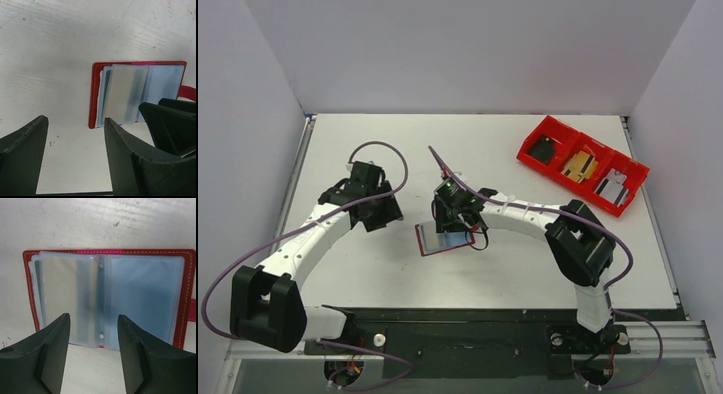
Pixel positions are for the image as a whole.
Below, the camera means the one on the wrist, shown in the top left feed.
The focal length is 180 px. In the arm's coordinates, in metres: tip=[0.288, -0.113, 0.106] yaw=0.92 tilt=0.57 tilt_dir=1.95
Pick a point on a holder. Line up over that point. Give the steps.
Holder: pixel (94, 98)
Where the gripper would land: (54, 84)
Error right in the picture ≈ 0.058 m
Error up in the picture ≈ -0.026 m
Picture right, in the arm's axes = (cos(yaw), sin(yaw)) = (cos(0.92), sin(0.92)) = (0.606, 0.796)
Picture up, in the arm's axes = (-sin(yaw), cos(yaw)) = (-0.796, 0.606)
Move = error right * picture right + error up * picture up = 0.058 * (0.606, 0.796) + (-0.026) * (-0.796, 0.606) = (0.056, 0.030) m
New position = tip + move = (0.288, -0.113) + (0.056, 0.030) = (0.344, -0.083) m
Distance to move = sqrt(0.056^2 + 0.030^2) = 0.064 m
Lined up to begin with (within 0.02 m)? 0.064 >= 0.02, so no
